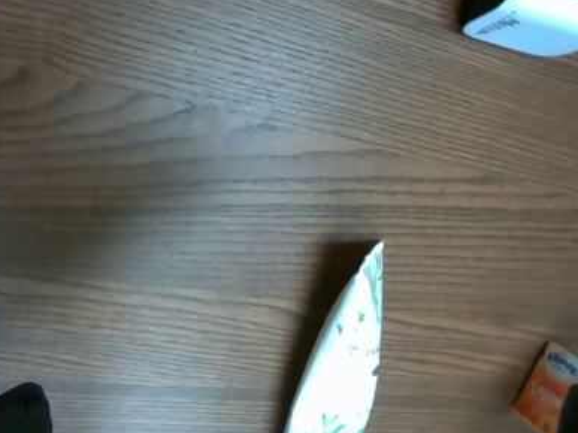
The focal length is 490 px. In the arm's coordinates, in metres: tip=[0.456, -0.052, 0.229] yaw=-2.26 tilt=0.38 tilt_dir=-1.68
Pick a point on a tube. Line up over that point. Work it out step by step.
Tube: at (339, 375)
Where the gripper would land: (177, 206)
Error right in the image: about 0.096 m
Error up in the image: about -0.112 m
Image right, in the arm's axes = (cos(yaw), sin(yaw)) = (cos(-2.26), sin(-2.26)) = (-0.636, -0.772)
Image up, in the arm's axes = (-sin(yaw), cos(yaw)) = (0.772, -0.636)
Move = error right * image right + error up * image up = 0.096 * (-0.636, -0.772) + (-0.112) * (0.772, -0.636) = (-0.148, -0.003) m
Target = tip + move = (0.456, -0.052) + (-0.148, -0.003) = (0.308, -0.055) m
Distance to move = sqrt((-0.148)^2 + (-0.003)^2) = 0.148 m
Lined up to begin with (within 0.02 m)? 0.148 >= 0.02, so no
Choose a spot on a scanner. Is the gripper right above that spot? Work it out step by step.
Scanner: at (559, 3)
Where the gripper would land: (177, 206)
Error right in the image: about 0.221 m
Error up in the image: about 0.122 m
Image right, in the arm's axes = (cos(yaw), sin(yaw)) = (cos(-2.26), sin(-2.26)) = (-0.636, -0.772)
Image up, in the arm's axes = (-sin(yaw), cos(yaw)) = (0.772, -0.636)
Move = error right * image right + error up * image up = 0.221 * (-0.636, -0.772) + 0.122 * (0.772, -0.636) = (-0.046, -0.248) m
Target = tip + move = (0.456, -0.052) + (-0.046, -0.248) = (0.410, -0.300) m
Distance to move = sqrt((-0.046)^2 + (-0.248)^2) = 0.252 m
Lined up (within 0.02 m)? 0.252 >= 0.02, so no
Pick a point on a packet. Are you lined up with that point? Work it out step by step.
Packet: at (551, 388)
Where the gripper would land: (177, 206)
Error right in the image: about 0.313 m
Error up in the image: about -0.177 m
Image right, in the arm's axes = (cos(yaw), sin(yaw)) = (cos(-2.26), sin(-2.26)) = (-0.636, -0.772)
Image up, in the arm's axes = (-sin(yaw), cos(yaw)) = (0.772, -0.636)
Move = error right * image right + error up * image up = 0.313 * (-0.636, -0.772) + (-0.177) * (0.772, -0.636) = (-0.336, -0.129) m
Target = tip + move = (0.456, -0.052) + (-0.336, -0.129) = (0.120, -0.181) m
Distance to move = sqrt((-0.336)^2 + (-0.129)^2) = 0.360 m
Lined up (within 0.02 m)? 0.360 >= 0.02, so no
